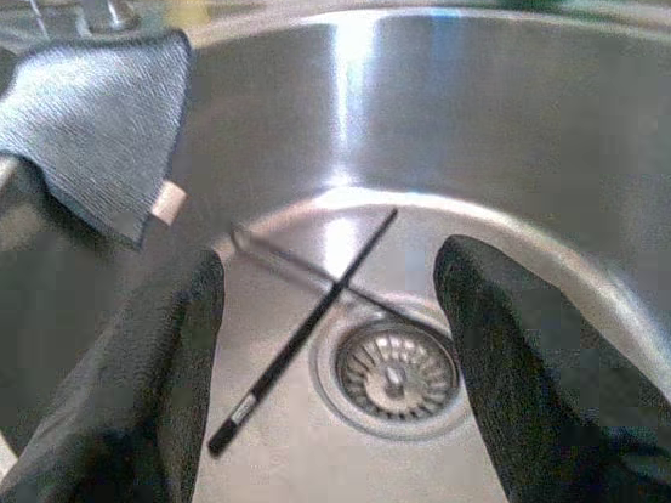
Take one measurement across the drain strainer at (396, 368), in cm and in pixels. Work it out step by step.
True size: about 7.1 cm
Edges: (396, 322), (396, 419)
Size in the image = 419 - 322 = 97 px
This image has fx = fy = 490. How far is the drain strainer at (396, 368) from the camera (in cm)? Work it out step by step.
Distance from the camera = focal length * true size / size in the image = 490 * 7.1 / 97 = 35.9 cm
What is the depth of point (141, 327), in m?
0.068
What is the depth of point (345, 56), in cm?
35.5
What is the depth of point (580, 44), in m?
0.303
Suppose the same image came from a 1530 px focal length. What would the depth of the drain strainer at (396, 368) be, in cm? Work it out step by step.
Distance from the camera = focal length * true size / size in the image = 1530 * 7.1 / 97 = 112.0 cm
